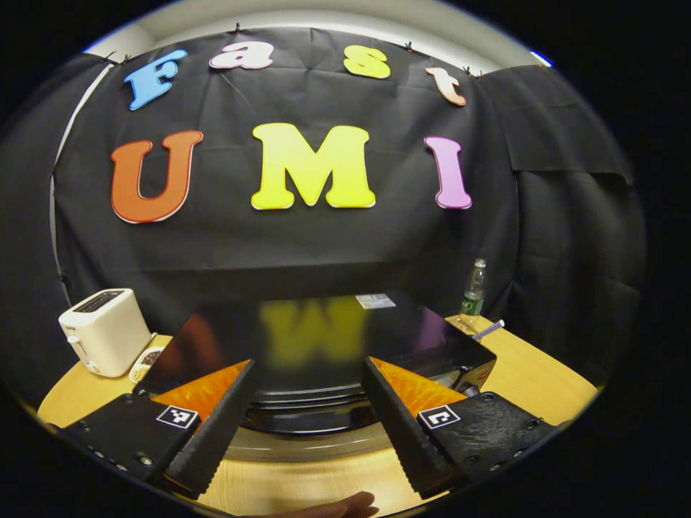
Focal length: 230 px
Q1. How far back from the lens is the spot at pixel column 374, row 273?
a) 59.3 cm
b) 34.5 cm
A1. a

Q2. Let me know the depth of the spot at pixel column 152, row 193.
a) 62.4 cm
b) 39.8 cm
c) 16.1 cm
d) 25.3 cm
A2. b

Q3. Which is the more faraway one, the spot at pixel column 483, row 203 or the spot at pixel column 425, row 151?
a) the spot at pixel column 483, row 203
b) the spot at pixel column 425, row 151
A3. a

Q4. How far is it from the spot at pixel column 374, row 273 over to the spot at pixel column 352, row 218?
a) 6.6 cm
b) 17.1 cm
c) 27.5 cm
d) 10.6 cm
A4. b

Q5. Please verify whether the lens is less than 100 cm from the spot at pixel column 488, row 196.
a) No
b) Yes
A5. b

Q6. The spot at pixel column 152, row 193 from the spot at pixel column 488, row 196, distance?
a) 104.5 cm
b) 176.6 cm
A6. a

